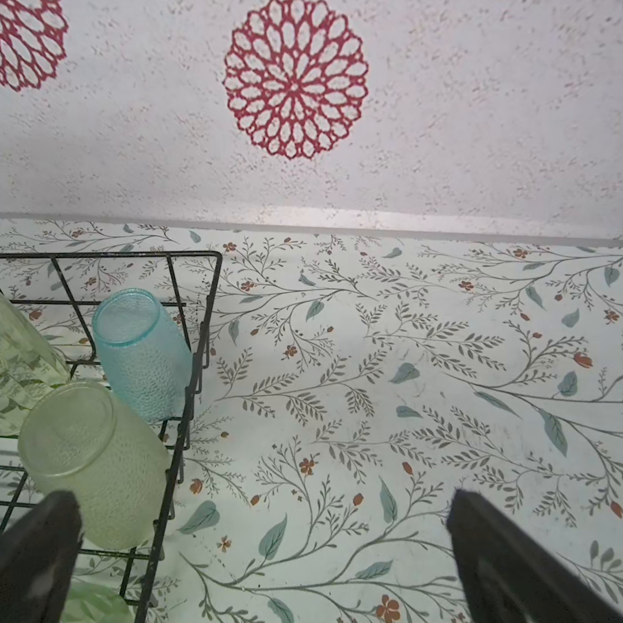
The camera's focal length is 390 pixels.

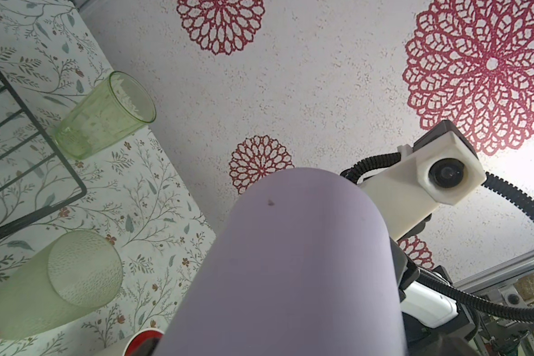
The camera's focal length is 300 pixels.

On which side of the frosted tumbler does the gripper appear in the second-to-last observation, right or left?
right
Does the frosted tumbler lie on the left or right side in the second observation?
left
